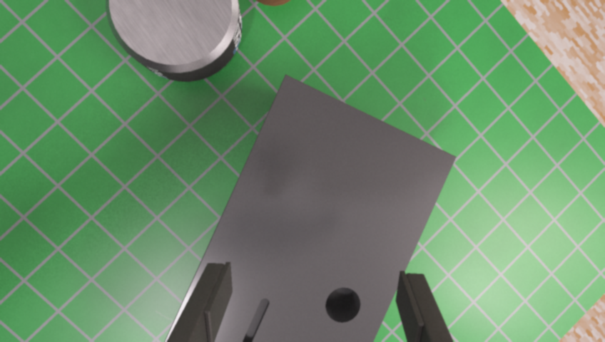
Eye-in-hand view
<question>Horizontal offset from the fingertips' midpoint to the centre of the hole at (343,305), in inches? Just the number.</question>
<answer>2.0</answer>
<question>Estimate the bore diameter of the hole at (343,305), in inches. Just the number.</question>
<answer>0.9</answer>
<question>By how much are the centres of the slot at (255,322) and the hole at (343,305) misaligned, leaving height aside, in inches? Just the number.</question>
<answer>2.1</answer>
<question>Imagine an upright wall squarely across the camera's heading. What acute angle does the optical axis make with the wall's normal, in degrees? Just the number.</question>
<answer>84</answer>
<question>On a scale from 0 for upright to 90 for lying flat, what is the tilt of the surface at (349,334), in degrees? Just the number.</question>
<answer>90</answer>
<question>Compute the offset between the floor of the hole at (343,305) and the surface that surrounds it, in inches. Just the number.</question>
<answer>0.8</answer>
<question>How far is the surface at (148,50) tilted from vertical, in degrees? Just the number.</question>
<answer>90</answer>
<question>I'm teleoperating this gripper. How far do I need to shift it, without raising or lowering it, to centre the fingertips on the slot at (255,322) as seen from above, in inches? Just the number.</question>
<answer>2.2</answer>
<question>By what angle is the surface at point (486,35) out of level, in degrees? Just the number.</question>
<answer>0</answer>
